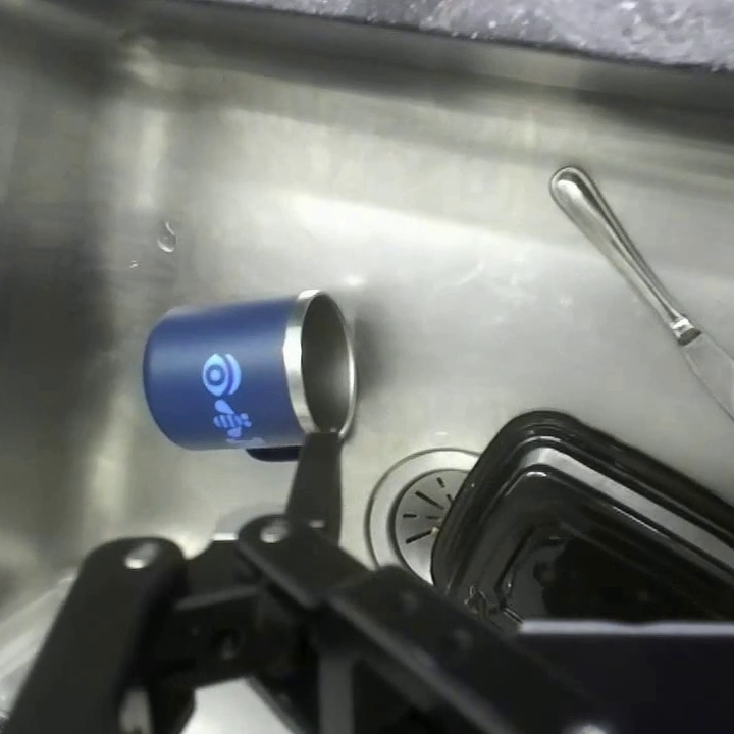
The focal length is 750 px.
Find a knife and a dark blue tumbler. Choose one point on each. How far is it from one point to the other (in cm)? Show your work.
Knife: at (576, 195), depth: about 42.6 cm
Dark blue tumbler: at (250, 370), depth: about 42.4 cm
Gap in the image plane: about 21.0 cm
Depth gap = 42.6 - 42.4 = 0.2 cm
Total distance = sqrt(gap in the image plane^2 + depth gap^2) = sqrt(21.0^2 + 0.2^2) = 21.0 cm
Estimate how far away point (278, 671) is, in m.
0.12
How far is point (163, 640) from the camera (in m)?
0.10
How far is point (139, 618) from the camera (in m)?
0.09
